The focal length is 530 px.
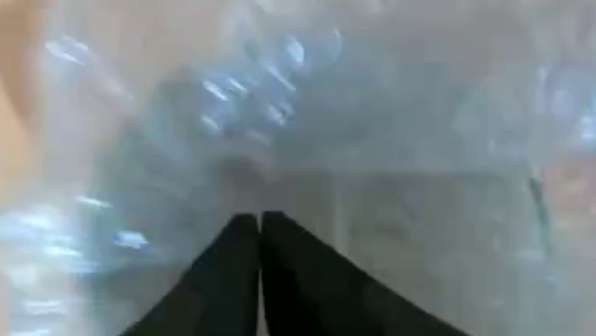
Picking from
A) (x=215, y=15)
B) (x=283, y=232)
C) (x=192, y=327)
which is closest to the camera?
(x=192, y=327)

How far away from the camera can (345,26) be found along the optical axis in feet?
0.65

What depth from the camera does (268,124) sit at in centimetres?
19.3

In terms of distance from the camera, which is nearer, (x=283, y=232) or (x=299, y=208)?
(x=283, y=232)

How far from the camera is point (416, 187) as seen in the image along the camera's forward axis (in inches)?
7.95

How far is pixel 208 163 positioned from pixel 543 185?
0.12m

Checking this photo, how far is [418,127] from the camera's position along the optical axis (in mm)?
200

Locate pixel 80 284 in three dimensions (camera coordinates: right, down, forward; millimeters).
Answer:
(-86, 46, 199)

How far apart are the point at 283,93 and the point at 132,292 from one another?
9.7 centimetres

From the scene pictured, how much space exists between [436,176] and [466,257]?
3.2 centimetres

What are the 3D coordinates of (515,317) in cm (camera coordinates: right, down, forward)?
(7.8, 5.4, 20.6)

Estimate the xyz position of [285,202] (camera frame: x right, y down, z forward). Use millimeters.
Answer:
(-5, 13, 197)

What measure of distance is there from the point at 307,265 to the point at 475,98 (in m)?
0.14

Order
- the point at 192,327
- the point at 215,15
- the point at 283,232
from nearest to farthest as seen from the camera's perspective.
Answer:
the point at 192,327, the point at 283,232, the point at 215,15

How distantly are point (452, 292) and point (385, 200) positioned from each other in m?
0.04

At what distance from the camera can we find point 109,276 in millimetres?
199

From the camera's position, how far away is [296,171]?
197mm

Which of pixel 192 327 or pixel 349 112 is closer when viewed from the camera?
pixel 192 327

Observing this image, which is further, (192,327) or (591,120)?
(591,120)

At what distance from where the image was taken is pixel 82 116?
7.60 inches

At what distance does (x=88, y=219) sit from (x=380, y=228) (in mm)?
111

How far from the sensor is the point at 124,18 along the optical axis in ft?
0.64

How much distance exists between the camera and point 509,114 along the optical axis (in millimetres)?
201
